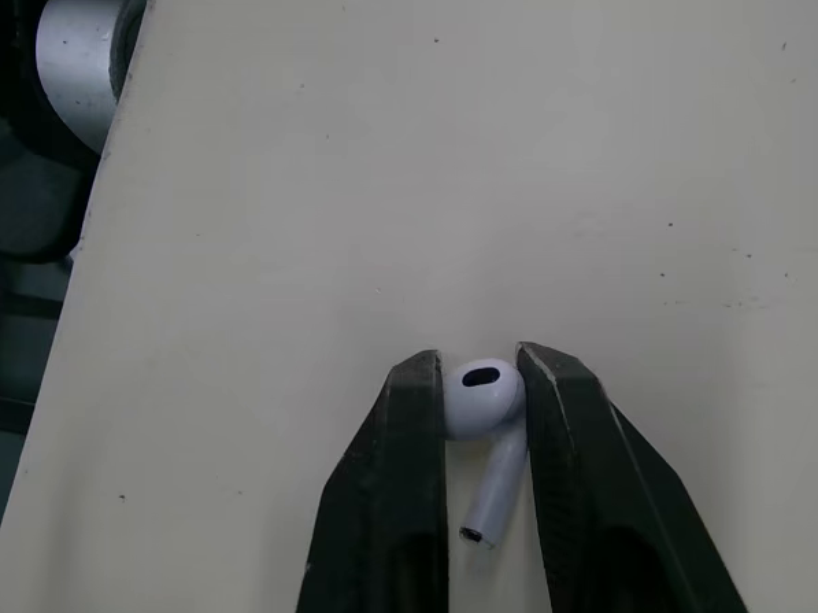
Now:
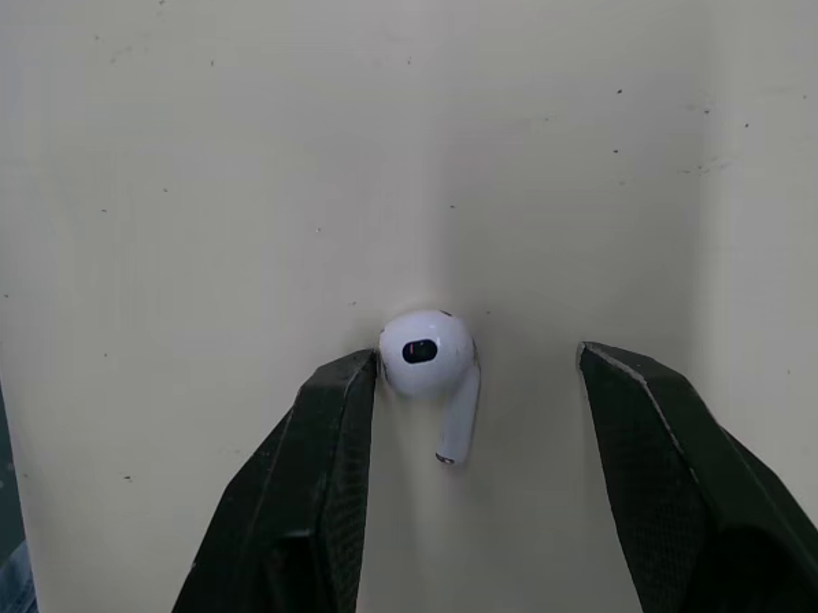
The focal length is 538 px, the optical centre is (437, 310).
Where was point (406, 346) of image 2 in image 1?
moved
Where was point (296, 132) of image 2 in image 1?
[380, 167]
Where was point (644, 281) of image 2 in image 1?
[689, 375]
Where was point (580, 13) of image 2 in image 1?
[653, 120]
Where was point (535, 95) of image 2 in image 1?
[603, 178]
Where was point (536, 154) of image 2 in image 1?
[597, 230]
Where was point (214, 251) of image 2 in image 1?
[272, 256]
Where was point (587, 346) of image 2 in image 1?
moved
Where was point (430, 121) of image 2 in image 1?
[504, 181]
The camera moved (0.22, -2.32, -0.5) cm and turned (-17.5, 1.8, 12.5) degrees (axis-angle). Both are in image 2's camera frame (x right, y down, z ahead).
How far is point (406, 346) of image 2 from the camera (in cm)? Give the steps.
Same point in image 1: it moved, so can't triangulate
Depth ≈ 10.0 cm
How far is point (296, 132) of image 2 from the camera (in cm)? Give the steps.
Same point in image 1: (380, 167)
Lens distortion: small
Corrected for the turn = (380, 167) rotated by (17.5, -1.8, -12.5) degrees = (300, -10)
Parallax in y = -10 − 132 = -142 px
Pixels from centre = -10 − 310 = -320 px
Depth = (focal length × move down − pixels from centre × move ahead) / parallax = (538 × (-2.32) − (-320) × (-0.5)) / (-142) = (-1248.16 − 160) / (-142) = -1408.16 / (-142) = 9.9 cm
